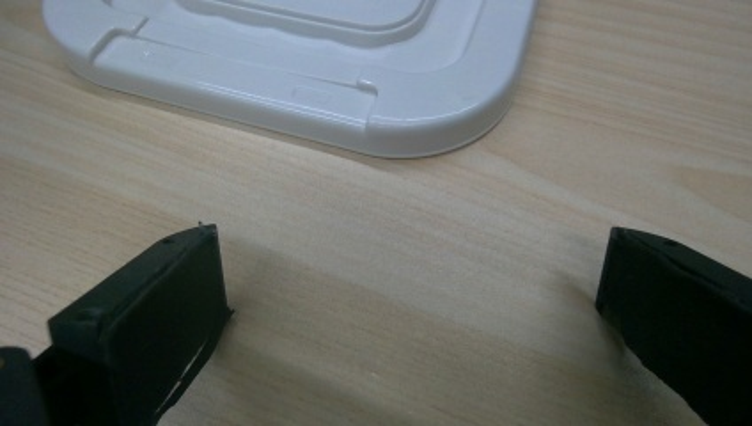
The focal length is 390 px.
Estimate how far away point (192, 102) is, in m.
0.122
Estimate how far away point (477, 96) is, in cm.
11.2
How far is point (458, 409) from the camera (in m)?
0.086
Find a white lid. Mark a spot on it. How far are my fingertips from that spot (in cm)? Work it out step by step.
Where the fingertips would meet: pixel (405, 235), depth ≈ 11.2 cm
White lid: pixel (380, 77), depth ≈ 11.6 cm
Ahead = object depth − fingertip depth = 11.6 − 11.2 = 0.4 cm
Right of the fingertips ≈ -0.7 cm
Down from the fingertips ≈ -4.7 cm
Total distance = √(ahead² + right² + down²) = √(0.4² + (-0.7)² + (-4.7)²) = 4.8 cm
